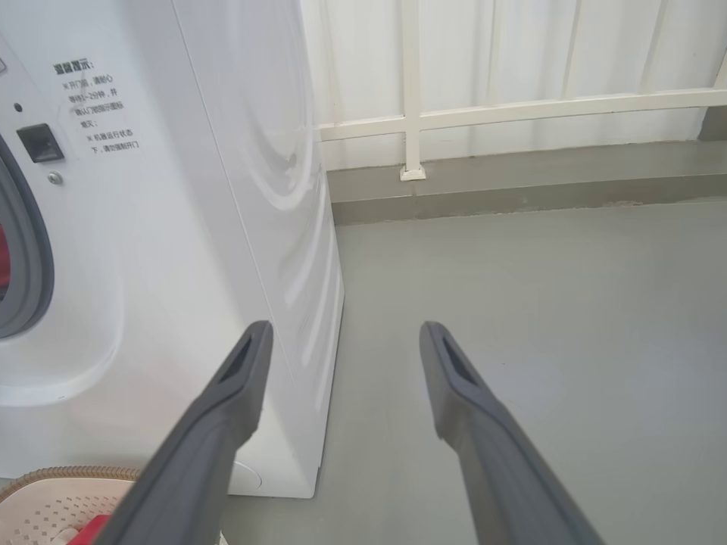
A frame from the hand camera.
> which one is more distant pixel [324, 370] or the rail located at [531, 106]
the rail located at [531, 106]
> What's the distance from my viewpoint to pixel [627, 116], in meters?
~1.017 meters
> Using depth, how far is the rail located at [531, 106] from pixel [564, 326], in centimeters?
~55.3 centimeters
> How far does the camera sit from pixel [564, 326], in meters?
~0.641 meters
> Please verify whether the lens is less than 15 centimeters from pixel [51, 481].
nope
